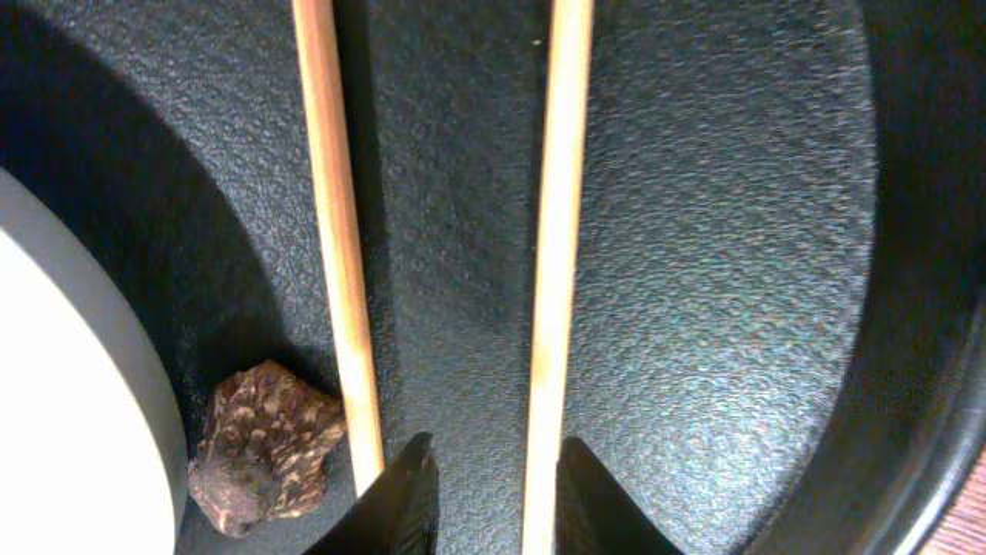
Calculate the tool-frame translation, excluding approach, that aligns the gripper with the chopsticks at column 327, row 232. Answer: Move the gripper 3.3 cm left and 3.7 cm up.
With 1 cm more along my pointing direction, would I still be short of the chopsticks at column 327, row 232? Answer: yes
